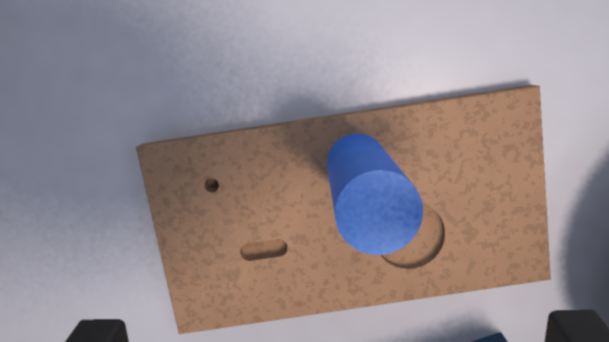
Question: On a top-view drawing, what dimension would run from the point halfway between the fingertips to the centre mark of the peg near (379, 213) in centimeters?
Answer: 2.1

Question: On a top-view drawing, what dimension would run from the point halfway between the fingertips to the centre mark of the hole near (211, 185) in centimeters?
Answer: 4.6

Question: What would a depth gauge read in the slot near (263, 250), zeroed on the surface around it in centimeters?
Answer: 0.6

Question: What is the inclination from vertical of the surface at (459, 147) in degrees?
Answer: 90

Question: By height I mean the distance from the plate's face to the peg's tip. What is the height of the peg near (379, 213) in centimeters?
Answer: 6.7

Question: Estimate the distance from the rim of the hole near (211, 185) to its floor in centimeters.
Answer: 0.7

